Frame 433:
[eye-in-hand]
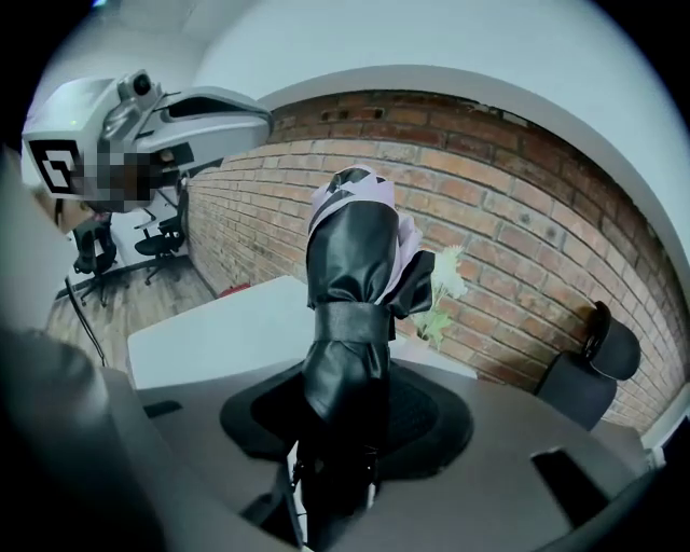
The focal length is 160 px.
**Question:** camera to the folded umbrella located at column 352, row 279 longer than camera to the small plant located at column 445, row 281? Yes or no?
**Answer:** No.

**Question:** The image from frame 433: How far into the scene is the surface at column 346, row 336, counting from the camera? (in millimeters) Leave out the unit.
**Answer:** 79

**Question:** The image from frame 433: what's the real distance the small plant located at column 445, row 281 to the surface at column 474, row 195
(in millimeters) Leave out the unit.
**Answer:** 247

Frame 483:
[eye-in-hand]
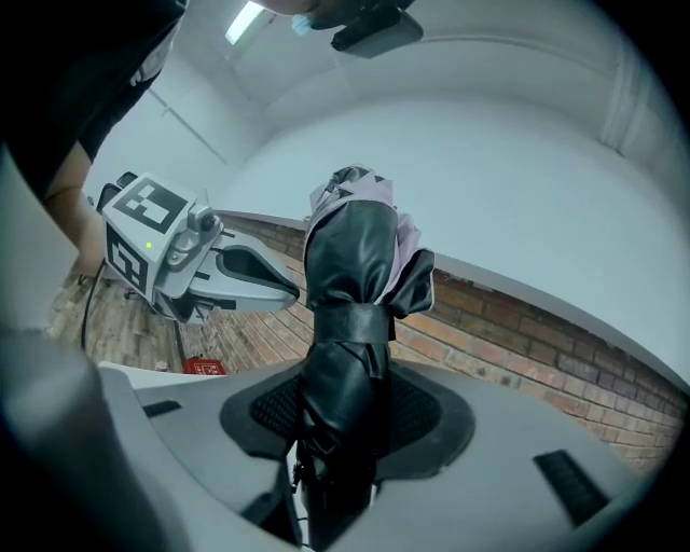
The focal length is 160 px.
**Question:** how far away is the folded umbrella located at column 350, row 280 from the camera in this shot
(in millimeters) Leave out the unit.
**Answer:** 90

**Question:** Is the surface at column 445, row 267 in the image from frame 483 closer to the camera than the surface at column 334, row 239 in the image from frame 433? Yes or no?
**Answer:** No.

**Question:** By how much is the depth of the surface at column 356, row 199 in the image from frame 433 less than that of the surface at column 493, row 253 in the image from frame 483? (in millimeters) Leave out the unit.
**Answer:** 225

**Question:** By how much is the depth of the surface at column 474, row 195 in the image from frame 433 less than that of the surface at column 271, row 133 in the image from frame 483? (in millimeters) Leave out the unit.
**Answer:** 1693

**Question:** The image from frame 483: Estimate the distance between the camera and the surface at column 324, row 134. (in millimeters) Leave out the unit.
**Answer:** 1018

